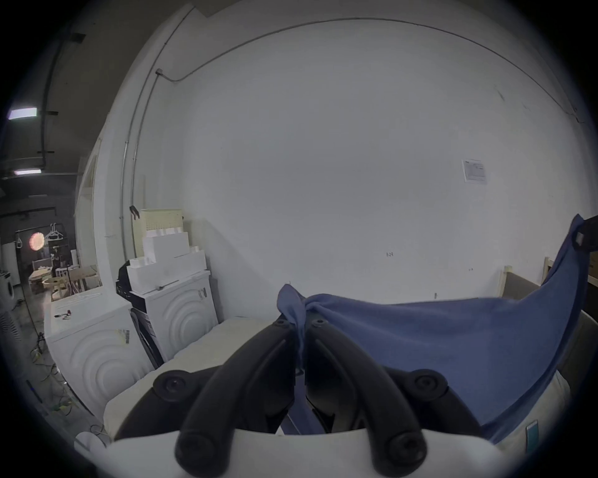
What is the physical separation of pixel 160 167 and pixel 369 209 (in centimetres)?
212.0

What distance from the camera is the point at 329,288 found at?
3.534ft

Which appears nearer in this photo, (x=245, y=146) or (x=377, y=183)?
(x=377, y=183)

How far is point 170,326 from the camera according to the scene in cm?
80.1

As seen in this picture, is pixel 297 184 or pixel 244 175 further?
pixel 244 175

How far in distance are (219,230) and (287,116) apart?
979mm

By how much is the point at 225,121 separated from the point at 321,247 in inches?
50.27

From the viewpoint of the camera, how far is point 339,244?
1.035 meters

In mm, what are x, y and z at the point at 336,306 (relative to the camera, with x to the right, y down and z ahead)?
(26, 47, 116)

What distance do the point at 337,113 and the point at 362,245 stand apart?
85.9 cm

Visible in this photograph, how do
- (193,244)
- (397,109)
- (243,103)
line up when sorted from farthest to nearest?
(193,244), (243,103), (397,109)

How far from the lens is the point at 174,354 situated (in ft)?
2.517

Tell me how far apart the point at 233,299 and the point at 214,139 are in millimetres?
1335

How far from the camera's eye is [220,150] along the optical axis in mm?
1218

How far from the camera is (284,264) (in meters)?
1.152

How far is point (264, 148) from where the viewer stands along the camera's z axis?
1109 mm

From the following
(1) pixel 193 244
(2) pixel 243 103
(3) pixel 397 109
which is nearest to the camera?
(3) pixel 397 109

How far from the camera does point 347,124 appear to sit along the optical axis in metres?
0.935

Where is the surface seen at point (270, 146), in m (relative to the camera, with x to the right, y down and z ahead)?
(-0.193, -0.630, 1.097)

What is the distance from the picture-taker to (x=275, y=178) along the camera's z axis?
3.637 feet

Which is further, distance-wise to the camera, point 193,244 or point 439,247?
point 193,244

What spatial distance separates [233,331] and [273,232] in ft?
2.293

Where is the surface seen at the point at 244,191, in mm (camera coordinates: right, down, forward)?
(-385, -335, 1187)
